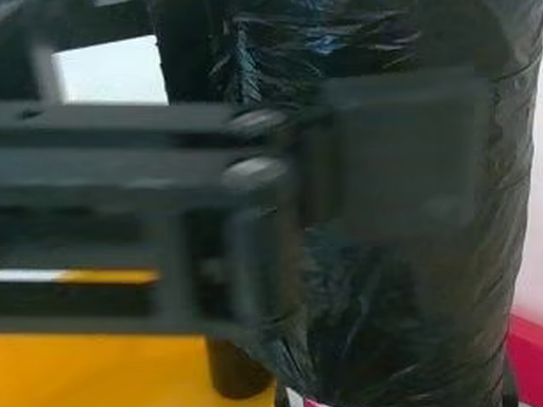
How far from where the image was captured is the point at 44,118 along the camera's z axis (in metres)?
0.07

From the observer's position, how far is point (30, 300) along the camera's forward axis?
7.4 centimetres

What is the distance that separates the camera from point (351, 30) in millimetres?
86

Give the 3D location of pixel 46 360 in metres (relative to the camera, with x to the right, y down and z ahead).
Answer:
(-0.134, 0.095, 0.437)

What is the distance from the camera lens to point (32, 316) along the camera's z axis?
0.07 m

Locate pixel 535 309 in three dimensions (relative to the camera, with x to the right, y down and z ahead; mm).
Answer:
(161, 65, 407)

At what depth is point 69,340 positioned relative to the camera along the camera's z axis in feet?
1.46

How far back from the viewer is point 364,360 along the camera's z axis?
114mm

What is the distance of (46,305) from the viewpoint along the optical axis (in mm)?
74

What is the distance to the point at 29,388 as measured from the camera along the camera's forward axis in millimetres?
434

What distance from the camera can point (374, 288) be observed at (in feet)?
0.34
